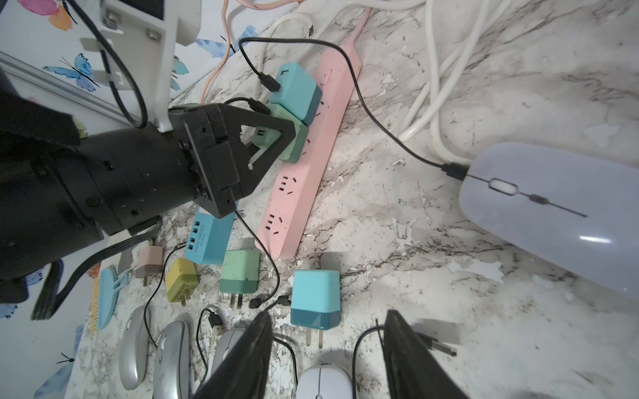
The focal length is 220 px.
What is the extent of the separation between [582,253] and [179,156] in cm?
24.0

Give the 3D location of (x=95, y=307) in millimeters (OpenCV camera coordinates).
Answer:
(-497, 224, 492)

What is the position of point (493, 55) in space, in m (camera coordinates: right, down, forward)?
(0.144, -0.112, 0.187)

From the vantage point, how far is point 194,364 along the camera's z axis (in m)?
0.293

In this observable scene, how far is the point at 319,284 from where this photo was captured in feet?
0.633

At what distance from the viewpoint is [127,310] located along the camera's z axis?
43.2cm

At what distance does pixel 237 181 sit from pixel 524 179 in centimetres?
18.8

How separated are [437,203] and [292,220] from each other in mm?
132

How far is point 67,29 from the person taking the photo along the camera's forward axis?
0.459m

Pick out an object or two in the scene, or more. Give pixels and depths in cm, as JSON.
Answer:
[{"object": "veined marble tabletop", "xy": [449, 258], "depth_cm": 16.9}, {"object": "wireless mouse", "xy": [553, 213], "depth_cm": 12.7}]

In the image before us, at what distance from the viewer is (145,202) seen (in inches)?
5.31

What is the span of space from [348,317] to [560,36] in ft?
0.862

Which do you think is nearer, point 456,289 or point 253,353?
point 253,353

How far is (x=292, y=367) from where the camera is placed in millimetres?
217

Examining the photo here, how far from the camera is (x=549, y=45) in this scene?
0.548 ft

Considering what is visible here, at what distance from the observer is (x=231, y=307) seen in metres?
0.277

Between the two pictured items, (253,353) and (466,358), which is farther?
(466,358)

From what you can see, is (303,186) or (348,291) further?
(303,186)
